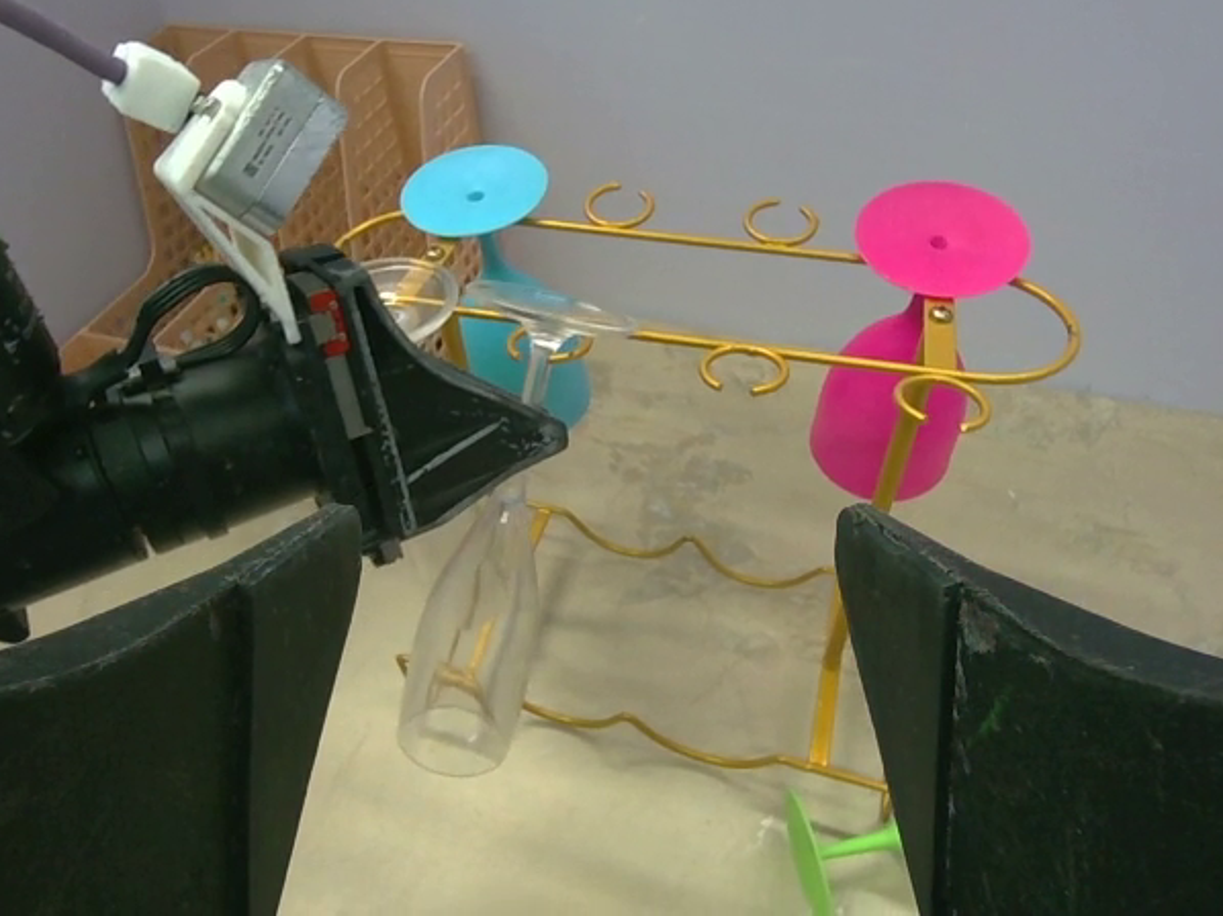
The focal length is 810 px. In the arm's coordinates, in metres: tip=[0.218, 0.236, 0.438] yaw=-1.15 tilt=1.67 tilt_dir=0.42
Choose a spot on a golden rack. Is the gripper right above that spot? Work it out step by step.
Golden rack: pixel (937, 369)
Where the gripper would land: below the image
Offset right in the image: about 0.121 m
Offset up in the image: about 0.136 m
Image right, in the arm's axes = (cos(yaw), sin(yaw)) = (cos(-1.15), sin(-1.15)) = (0.408, -0.913)
Image up, in the arm's axes = (-sin(yaw), cos(yaw)) = (0.913, 0.408)
Move = offset right * image right + offset up * image up = 0.121 * (0.408, -0.913) + 0.136 * (0.913, 0.408) = (0.174, -0.055) m
Goal = tip + move = (0.218, 0.236) + (0.174, -0.055) = (0.392, 0.181) m
Distance to move = sqrt(0.174^2 + (-0.055)^2) = 0.182 m
Lined up (within 0.02 m)? 0.182 >= 0.02, so no
